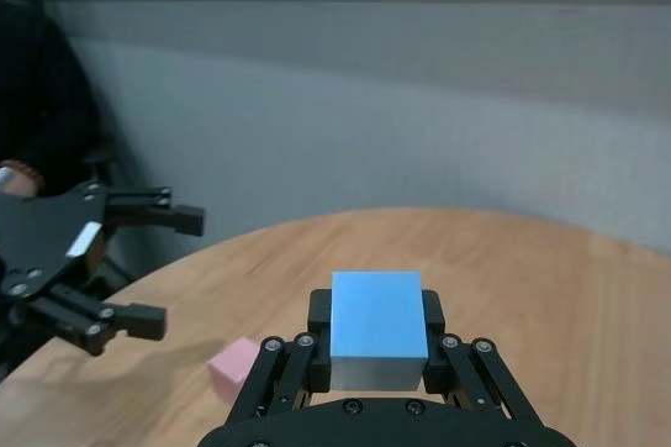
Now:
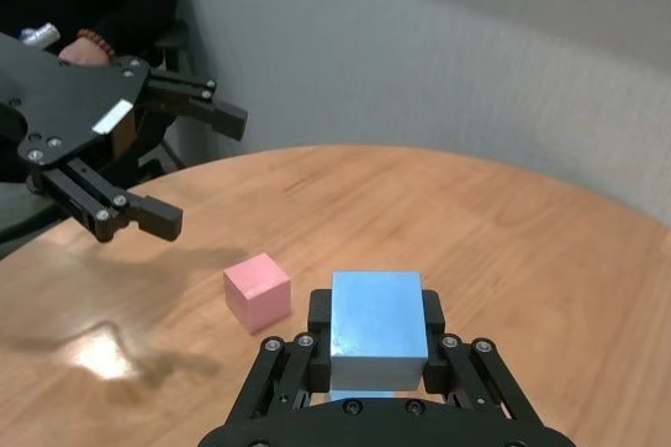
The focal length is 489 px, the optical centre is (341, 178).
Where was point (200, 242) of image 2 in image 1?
[177, 342]
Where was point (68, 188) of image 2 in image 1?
[55, 312]
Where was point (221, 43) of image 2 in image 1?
[151, 149]
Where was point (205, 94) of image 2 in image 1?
[162, 201]
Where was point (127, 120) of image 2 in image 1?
[97, 239]
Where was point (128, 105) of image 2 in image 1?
[97, 226]
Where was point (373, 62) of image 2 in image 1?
[302, 140]
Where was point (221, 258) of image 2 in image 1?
[201, 353]
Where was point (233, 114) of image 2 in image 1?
[191, 213]
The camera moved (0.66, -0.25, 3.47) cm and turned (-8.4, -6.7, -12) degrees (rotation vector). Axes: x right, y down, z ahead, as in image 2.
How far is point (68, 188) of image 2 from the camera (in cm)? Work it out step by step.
Same point in image 1: (55, 312)
Lens distortion: small
Corrected for the turn = (55, 312) rotated by (8.4, 6.7, 12) degrees = (119, 181)
Disparity in x = 119 - 68 = 51 px
Pixels from centre = 119 - 341 = -222 px
Depth = (focal length · move right - pixels from centre · move ahead) / disparity = (489 · 0.66 - (-222) · 3.47) / 51 = (322.74 - (-770.34)) / 51 = 1093.08 / 51 = 21.4 cm
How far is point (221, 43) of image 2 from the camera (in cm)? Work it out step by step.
Same point in image 1: (151, 149)
Lens distortion: small
Corrected for the turn = (151, 149) rotated by (8.4, 6.7, 12) degrees = (227, 46)
Disparity in x = 227 - 221 = 6 px, too small to triangulate
Depth ≈ 117.7 cm
